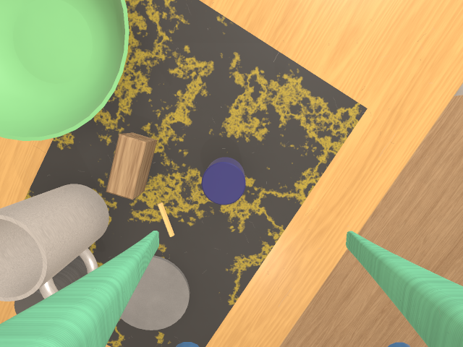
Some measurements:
The distance between the lens and the cylinder located at (223, 181) is 0.239 metres.
The Euclidean distance from the gripper fingertips to the mug is 0.161 metres.
For alignment with the bowl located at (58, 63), the direction of travel is left.
Along the tool axis, the block sits beyond the tool tip by 0.116 metres.
The hand-frame displacement from the fingertips to the coaster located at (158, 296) is 0.089 metres to the left, 0.134 metres down and 0.143 metres forward.
